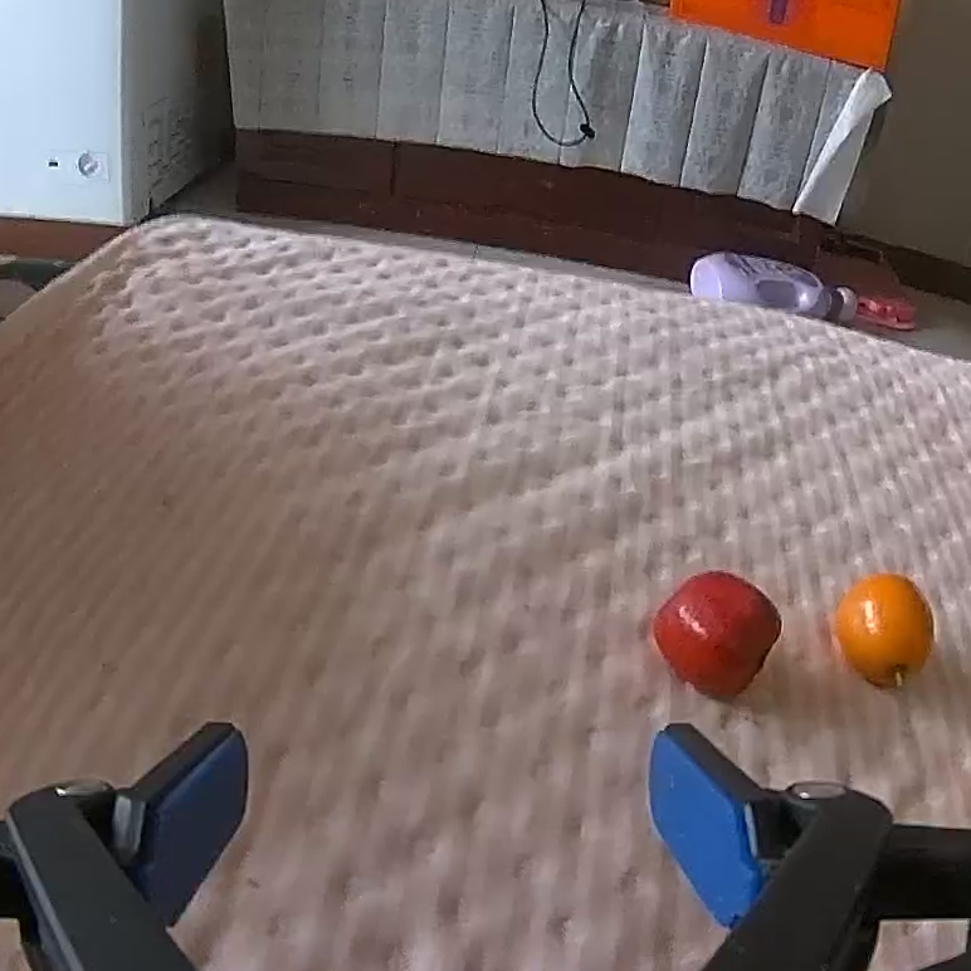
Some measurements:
**Question:** For a 5 centimetres opening, is the reddish fruit at (715, 628) narrow enough? (yes/no)
**Answer:** Yes

